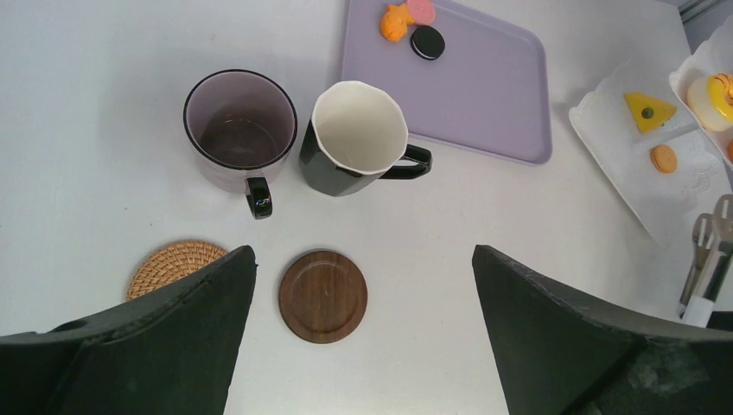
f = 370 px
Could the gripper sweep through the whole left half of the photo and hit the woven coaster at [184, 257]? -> yes
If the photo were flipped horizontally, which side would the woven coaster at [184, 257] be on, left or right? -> right
